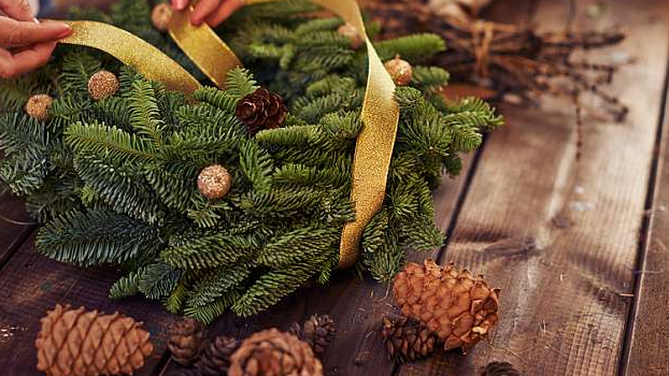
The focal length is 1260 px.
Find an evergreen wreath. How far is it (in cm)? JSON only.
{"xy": [272, 173], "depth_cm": 83.0}
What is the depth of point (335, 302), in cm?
85.6
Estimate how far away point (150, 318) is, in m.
0.840
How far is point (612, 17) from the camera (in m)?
1.181
